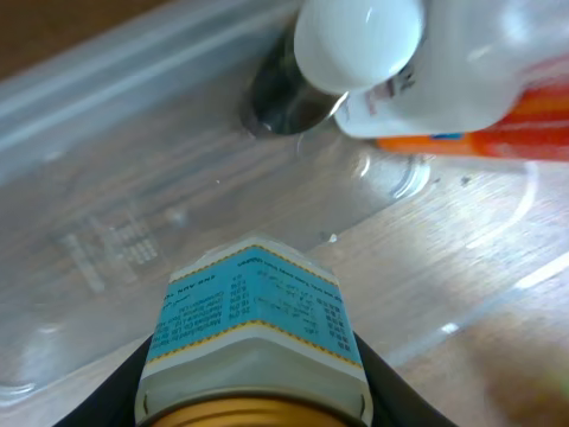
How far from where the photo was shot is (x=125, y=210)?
7.92 inches

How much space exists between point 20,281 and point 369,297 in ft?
0.661

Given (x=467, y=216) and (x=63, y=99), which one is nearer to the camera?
(x=63, y=99)

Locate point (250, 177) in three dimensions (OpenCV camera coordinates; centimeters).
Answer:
(-1.9, -2.0, 21.4)

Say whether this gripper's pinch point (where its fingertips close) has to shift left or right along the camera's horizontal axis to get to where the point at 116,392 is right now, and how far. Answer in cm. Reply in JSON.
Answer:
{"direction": "left", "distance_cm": 2.1}

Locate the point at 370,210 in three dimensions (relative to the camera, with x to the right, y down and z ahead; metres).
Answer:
(0.051, -0.002, 0.236)

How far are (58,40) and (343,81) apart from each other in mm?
154

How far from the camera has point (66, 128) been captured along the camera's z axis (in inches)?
7.40

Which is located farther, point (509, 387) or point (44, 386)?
point (509, 387)

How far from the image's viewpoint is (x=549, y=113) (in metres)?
0.131

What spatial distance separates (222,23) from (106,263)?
0.467 feet

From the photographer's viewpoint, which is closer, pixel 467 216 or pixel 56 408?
pixel 56 408

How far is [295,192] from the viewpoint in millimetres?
222

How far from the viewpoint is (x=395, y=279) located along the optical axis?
0.249m

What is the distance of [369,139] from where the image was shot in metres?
0.227

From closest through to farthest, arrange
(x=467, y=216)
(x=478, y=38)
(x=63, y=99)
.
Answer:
(x=478, y=38) → (x=63, y=99) → (x=467, y=216)

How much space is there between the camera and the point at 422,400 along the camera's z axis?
0.062 metres

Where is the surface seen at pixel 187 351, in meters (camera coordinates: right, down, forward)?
(-0.017, 0.024, 0.067)

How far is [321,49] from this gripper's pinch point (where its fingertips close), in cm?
7.9

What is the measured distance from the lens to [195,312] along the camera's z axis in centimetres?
7.5

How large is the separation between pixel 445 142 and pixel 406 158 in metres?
0.063

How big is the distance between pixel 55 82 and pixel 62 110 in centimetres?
1.4

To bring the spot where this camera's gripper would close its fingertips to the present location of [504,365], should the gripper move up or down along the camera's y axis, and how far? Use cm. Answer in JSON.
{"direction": "down", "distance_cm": 7.4}

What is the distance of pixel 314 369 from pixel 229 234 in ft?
0.516

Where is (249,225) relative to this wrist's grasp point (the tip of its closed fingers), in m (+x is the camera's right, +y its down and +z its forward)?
(-0.012, -0.027, 0.125)

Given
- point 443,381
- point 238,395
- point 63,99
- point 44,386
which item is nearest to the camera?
point 238,395

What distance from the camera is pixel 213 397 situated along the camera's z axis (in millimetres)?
61
